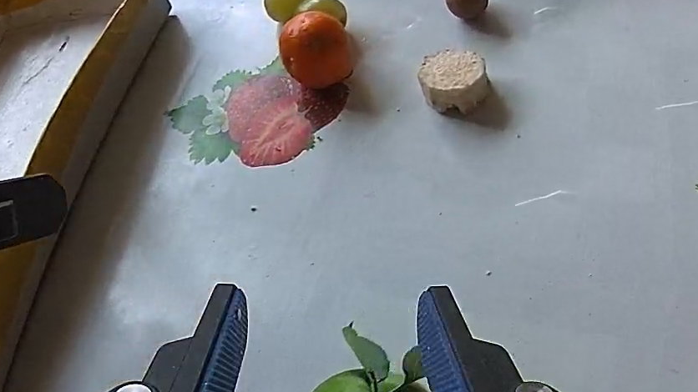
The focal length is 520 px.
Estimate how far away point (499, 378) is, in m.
0.083
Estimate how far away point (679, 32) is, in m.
0.207
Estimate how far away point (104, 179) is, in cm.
25.1
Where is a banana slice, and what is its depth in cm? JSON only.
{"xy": [456, 83], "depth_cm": 20.8}
